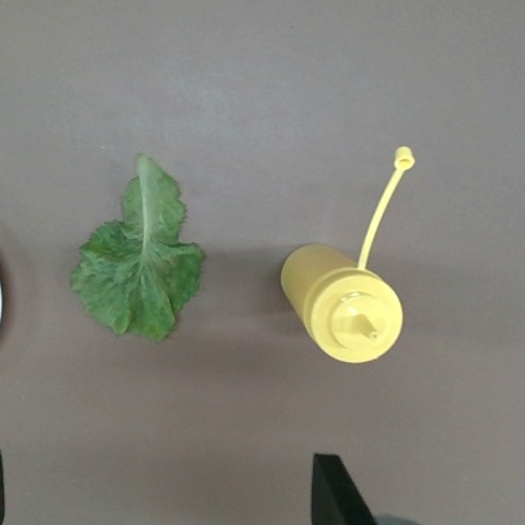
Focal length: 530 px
How far are you from the leaf located at [134, 277]? Measure from the fingertips. Reply in plain English. 0.346 meters, roughly.
Work out how much the end effector should move sideways and vertically to point at the yellow squeeze bottle located at [349, 311]. Reply in plain English. The move is 0.112 meters right and 0.016 meters up.
How far in front of the tool tip does the yellow squeeze bottle located at [349, 311] sit along the gripper's axis, ignoring sideways offset? Reply in plain English. 0.181 meters or so.
